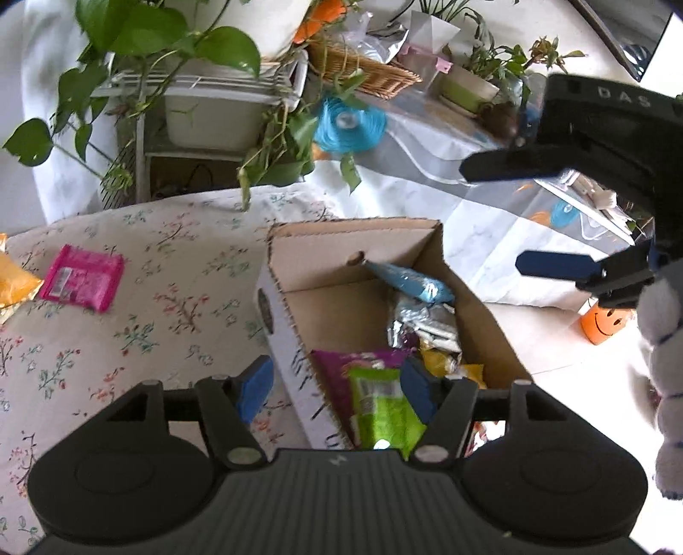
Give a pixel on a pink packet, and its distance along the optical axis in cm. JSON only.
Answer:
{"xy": [83, 282], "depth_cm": 22.9}

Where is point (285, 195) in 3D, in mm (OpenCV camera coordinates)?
(-74, -129, 434)

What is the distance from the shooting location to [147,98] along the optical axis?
22.6 centimetres

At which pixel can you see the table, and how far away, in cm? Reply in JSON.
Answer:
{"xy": [171, 299], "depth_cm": 26.7}

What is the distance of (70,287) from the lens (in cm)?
22.1

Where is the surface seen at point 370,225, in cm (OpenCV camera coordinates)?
(2.9, -5.5, 28.1)

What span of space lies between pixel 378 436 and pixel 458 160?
45.8 cm

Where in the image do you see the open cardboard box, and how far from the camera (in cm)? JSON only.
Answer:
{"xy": [354, 256], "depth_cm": 30.3}

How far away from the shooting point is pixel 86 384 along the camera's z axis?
18.4cm

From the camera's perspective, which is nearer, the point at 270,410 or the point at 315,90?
the point at 270,410

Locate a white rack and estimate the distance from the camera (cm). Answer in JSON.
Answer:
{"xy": [141, 167], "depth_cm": 48.5}

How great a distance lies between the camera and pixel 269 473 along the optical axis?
5.4 cm

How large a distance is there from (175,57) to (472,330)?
0.42 meters

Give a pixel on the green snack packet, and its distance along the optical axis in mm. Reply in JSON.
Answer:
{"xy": [382, 410], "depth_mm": 196}

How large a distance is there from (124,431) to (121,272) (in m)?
0.26

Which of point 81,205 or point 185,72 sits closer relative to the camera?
point 185,72

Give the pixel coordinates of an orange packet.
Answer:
(13, 282)

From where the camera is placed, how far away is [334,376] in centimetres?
23.2

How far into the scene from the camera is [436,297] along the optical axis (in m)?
0.31

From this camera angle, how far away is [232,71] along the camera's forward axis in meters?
0.28

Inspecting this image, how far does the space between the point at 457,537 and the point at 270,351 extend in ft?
0.79

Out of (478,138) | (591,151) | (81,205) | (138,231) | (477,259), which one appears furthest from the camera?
(477,259)

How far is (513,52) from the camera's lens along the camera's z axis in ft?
1.57
